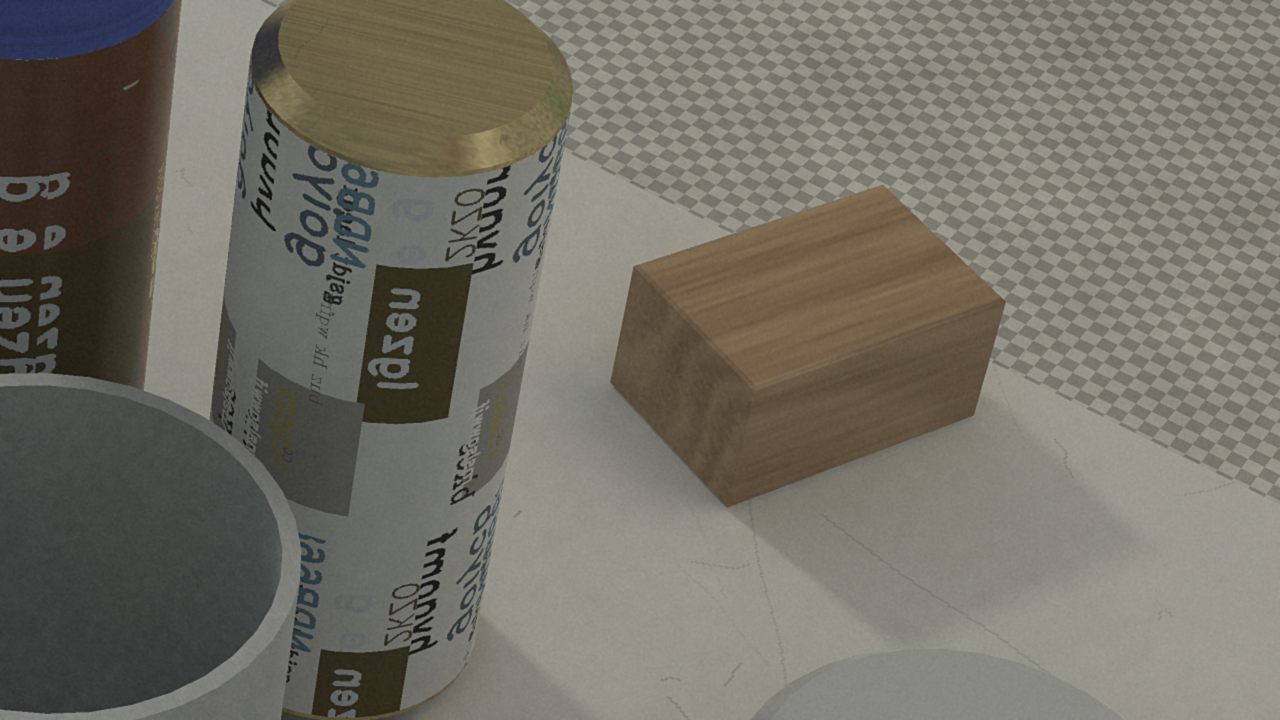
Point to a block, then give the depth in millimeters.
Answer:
(805, 343), 754 millimeters

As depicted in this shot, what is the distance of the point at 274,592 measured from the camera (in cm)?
62.3

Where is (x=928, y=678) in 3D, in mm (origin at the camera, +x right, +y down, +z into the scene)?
(51, 56, 684)

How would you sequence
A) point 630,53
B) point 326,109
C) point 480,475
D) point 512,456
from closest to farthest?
point 326,109 → point 480,475 → point 512,456 → point 630,53

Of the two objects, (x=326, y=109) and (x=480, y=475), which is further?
(x=480, y=475)

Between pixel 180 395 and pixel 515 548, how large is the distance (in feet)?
0.245

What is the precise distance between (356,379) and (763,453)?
13.4cm

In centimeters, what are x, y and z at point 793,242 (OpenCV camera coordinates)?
(3.1, -2.3, 77.7)

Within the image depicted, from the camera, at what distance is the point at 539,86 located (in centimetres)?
63.1

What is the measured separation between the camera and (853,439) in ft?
2.535

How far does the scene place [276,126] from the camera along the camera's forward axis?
623mm

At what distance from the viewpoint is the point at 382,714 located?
699 millimetres

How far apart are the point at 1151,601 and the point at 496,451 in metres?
0.156

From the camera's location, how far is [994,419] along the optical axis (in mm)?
795

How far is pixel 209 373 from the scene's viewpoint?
0.768 m

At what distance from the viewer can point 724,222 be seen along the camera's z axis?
195.6 centimetres

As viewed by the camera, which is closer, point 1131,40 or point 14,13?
point 14,13

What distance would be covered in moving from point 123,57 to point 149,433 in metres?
0.066
